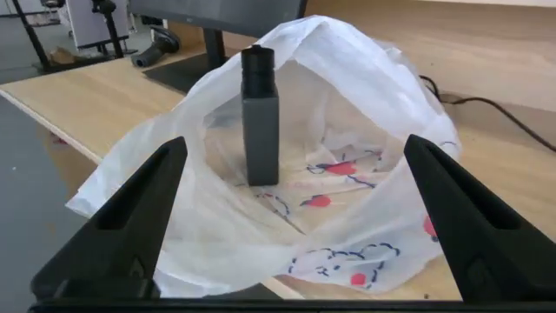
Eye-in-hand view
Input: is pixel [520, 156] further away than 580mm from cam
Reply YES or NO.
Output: NO
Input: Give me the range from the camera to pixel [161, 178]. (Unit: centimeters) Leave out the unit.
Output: 10.1
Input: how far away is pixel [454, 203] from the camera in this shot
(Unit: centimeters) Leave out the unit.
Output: 8.8
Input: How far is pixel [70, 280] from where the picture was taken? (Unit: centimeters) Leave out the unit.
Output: 6.1
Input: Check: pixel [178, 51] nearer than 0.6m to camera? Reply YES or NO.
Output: NO
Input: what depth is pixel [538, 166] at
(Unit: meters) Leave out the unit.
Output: 0.347
